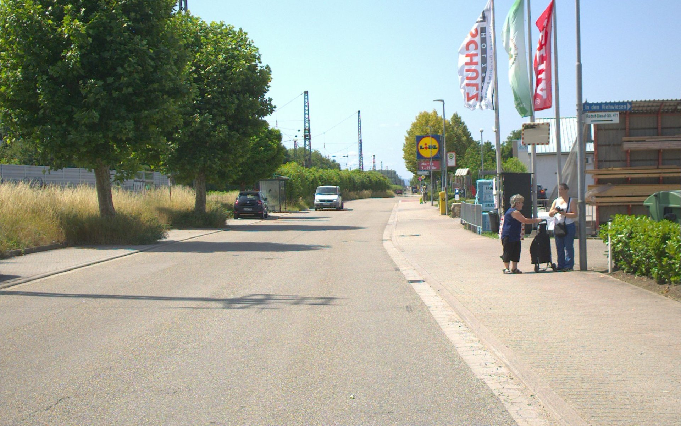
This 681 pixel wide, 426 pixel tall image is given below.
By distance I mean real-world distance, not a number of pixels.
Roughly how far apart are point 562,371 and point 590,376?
34cm

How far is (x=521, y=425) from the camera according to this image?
26.5 feet

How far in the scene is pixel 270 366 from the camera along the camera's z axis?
430 inches

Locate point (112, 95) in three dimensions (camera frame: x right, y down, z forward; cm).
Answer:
(-646, -321, 3482)

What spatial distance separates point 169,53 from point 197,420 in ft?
93.8

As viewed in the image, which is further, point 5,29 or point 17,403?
point 5,29

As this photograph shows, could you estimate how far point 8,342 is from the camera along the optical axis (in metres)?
12.7

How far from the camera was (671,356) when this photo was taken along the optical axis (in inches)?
431

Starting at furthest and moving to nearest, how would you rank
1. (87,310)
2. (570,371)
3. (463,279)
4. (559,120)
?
(559,120) > (463,279) > (87,310) > (570,371)

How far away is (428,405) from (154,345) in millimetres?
4381

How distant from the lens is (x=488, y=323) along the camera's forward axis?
14002 mm

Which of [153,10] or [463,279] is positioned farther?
[153,10]

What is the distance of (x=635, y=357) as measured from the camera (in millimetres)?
10952

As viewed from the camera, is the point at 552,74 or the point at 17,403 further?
the point at 552,74

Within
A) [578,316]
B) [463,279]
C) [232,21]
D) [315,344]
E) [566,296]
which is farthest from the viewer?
[232,21]

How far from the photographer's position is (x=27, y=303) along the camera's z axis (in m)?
17.3

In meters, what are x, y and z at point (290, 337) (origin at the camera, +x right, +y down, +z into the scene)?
(-0.52, 1.37, 13.07)

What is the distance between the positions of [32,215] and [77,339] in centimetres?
2097

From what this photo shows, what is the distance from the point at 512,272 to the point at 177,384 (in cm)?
1368

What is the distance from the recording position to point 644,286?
1871 cm

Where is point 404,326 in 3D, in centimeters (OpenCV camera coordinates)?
(77, 137, 1415)

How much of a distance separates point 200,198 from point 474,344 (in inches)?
1937

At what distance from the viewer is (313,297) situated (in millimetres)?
18307
